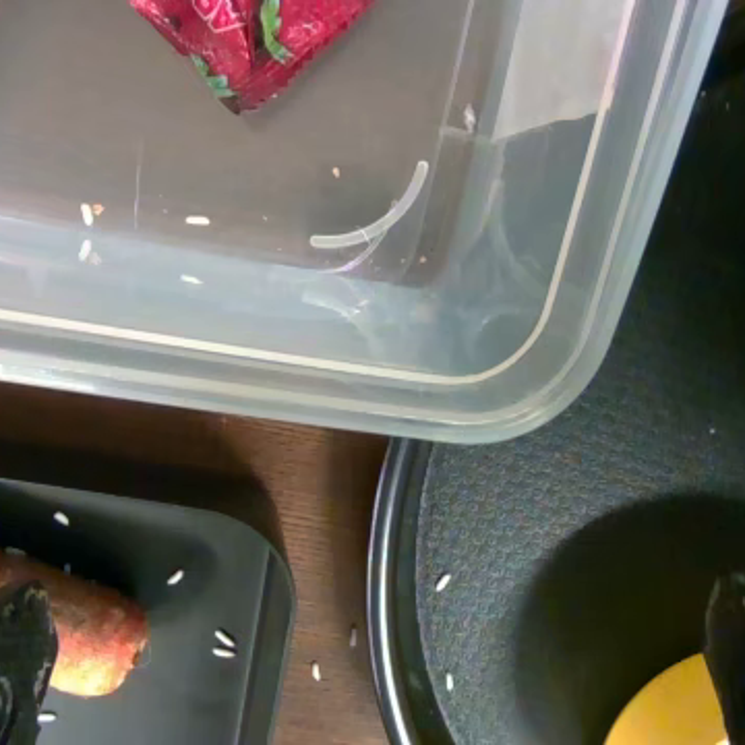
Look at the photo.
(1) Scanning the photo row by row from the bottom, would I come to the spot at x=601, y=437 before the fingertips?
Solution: No.
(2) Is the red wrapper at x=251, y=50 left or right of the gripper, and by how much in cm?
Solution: Approximately 3.2 centimeters left.
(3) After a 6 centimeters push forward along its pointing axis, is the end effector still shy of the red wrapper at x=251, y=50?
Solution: Yes.
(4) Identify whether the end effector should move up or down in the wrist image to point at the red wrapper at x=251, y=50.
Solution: Up, toward the red wrapper at x=251, y=50.
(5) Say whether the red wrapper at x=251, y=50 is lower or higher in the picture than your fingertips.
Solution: In the picture, the red wrapper at x=251, y=50 appears higher than the fingertips.
